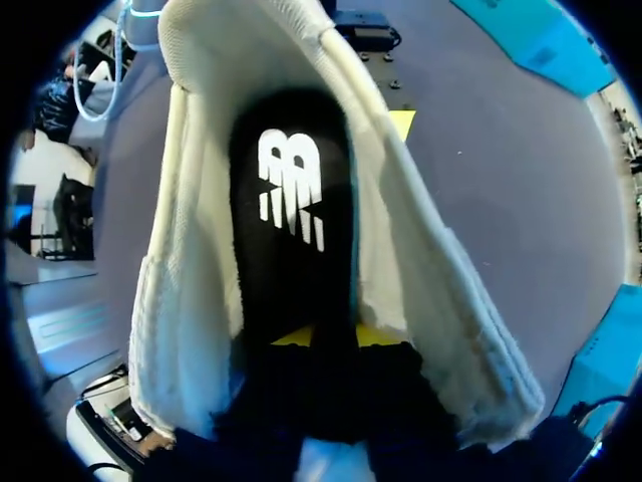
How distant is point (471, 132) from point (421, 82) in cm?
5.7

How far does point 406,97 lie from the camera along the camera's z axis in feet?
0.260

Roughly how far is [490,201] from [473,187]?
0.057 ft

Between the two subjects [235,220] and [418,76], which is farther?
[418,76]

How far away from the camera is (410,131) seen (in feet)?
0.410

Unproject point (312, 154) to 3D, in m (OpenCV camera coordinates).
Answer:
(-0.010, -0.043, 0.091)

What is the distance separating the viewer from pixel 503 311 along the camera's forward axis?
123mm

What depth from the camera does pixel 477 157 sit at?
0.400 feet

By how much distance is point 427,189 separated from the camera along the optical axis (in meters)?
0.126

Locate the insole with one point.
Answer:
[290,200]

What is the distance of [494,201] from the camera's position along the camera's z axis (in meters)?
0.122

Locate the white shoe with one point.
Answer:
(192, 300)

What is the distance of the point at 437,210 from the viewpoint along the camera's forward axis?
0.126 metres

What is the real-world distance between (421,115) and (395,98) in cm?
6.2

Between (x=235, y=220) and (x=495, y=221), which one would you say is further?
(x=495, y=221)

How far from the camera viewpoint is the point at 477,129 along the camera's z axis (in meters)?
0.121

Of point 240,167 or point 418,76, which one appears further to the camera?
point 418,76

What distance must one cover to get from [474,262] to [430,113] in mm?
114

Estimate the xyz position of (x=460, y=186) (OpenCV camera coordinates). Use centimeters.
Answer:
(8.7, -4.2, 12.4)
